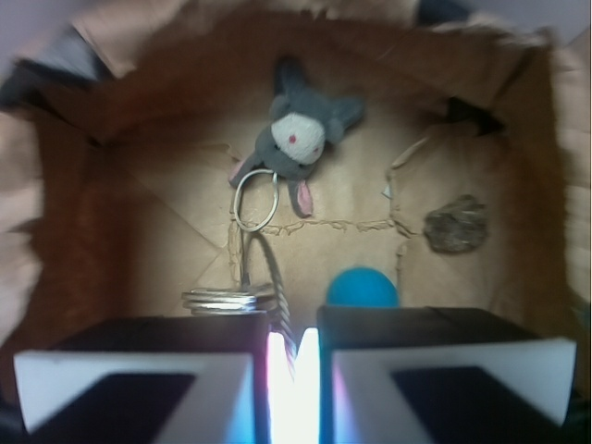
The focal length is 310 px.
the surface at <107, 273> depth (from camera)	18.7 cm
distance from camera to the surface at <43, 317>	14.2 cm
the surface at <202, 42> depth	13.5 cm
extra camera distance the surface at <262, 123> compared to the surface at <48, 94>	9.6 cm
